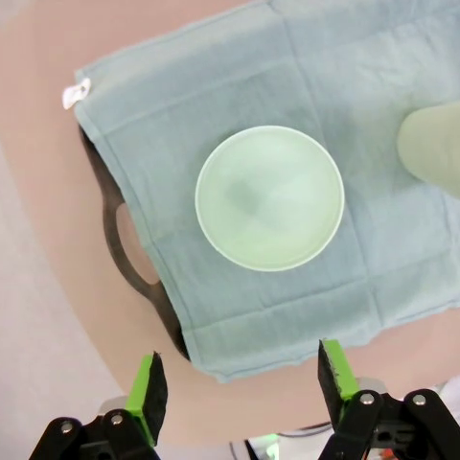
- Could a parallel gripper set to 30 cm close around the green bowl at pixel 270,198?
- Yes
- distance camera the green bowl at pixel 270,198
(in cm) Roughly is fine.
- Approximately 31 cm.
